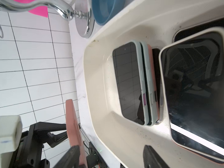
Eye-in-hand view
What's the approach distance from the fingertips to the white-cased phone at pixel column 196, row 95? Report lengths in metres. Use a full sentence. For the fingertips to be even with the white-cased phone at pixel column 196, row 95, the arm must advance 0.059m.
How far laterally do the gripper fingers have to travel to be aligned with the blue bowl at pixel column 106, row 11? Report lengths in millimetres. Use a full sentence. The TCP must translate sideways to align with the blue bowl at pixel column 106, row 11, by 17mm left.
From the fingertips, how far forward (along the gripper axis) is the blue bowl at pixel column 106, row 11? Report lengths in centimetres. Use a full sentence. Ignoring sideways offset, the blue bowl at pixel column 106, row 11 is ahead of the fingertips along the tool axis by 30.4cm.
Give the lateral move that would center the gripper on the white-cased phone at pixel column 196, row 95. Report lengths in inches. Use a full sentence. To be in line with the white-cased phone at pixel column 196, row 95, the fingertips should slide 4.4in right.
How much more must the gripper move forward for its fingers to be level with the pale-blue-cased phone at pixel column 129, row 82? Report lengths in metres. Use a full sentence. Counting only the direction the gripper points, the pale-blue-cased phone at pixel column 129, row 82 is ahead of the jaw tips by 0.135m.
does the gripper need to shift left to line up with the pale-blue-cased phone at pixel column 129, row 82 nope
